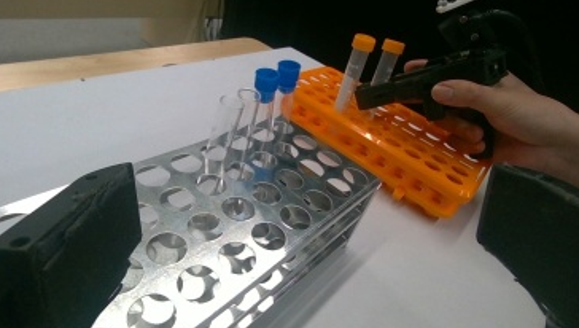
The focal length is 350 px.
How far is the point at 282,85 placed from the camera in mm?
244

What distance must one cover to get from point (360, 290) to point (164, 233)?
0.164 metres

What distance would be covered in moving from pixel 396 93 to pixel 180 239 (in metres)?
0.276

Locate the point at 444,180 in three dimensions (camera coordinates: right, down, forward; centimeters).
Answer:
(14.4, 1.6, 32.9)

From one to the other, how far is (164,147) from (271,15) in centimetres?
130.7

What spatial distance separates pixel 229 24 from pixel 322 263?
1.398 meters

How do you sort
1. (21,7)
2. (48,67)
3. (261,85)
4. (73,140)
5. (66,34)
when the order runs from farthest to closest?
(66,34)
(21,7)
(48,67)
(73,140)
(261,85)

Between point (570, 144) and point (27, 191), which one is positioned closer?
point (27, 191)

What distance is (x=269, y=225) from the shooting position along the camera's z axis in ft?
0.623

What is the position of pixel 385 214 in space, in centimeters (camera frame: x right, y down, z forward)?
(9.5, 5.0, 34.6)

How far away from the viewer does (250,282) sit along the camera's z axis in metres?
0.159

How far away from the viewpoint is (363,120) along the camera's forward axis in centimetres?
38.7

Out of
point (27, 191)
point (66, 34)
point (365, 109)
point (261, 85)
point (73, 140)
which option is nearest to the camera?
point (261, 85)

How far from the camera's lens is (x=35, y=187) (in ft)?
0.825

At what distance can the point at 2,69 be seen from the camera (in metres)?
0.397

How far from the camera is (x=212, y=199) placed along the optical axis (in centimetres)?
19.0

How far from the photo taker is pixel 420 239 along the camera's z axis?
0.330m

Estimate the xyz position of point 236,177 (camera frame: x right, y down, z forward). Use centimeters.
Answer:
(-3.3, 0.8, 21.2)

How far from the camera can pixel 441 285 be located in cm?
29.1

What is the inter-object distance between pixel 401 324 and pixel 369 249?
67mm

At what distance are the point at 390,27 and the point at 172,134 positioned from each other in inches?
40.49

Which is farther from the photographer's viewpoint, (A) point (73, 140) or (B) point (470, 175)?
(B) point (470, 175)

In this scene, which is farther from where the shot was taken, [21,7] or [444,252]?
[21,7]
